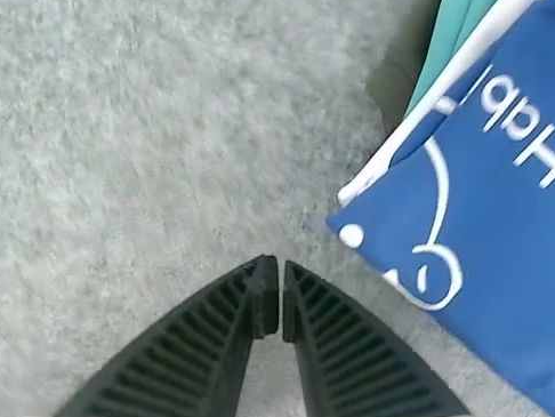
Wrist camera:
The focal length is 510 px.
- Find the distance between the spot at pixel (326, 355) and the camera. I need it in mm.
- 99 mm
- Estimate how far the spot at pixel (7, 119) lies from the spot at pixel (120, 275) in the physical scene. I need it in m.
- 0.091 m
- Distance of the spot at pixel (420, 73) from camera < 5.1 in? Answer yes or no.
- No
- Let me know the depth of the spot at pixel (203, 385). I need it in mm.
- 92 mm
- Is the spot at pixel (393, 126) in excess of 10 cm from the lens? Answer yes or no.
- Yes
